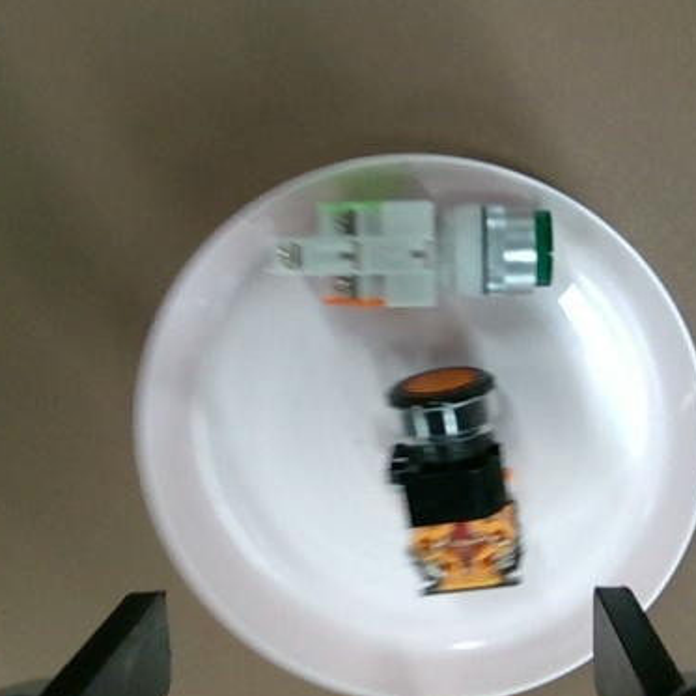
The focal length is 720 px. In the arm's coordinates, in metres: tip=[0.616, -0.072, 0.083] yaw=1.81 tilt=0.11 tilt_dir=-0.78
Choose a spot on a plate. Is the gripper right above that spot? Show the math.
Plate: at (264, 420)
Spot straight below the gripper: (409, 496)
Gap right in the image ~ -0.055 m
Gap up in the image ~ 0.015 m
Image right, in the arm's axes = (cos(yaw), sin(yaw)) = (cos(1.81), sin(1.81)) = (-0.237, 0.972)
Image up, in the arm's axes = (-sin(yaw), cos(yaw)) = (-0.972, -0.237)
Move = gap right * image right + gap up * image up = -0.055 * (-0.237, 0.972) + 0.015 * (-0.972, -0.237) = (-0.002, -0.057) m
New position = tip + move = (0.616, -0.072) + (-0.002, -0.057) = (0.614, -0.129) m
Length of the move = sqrt((-0.002)**2 + (-0.057)**2) = 0.057 m
Lined up (within 0.02 m)? 0.057 >= 0.02, so no
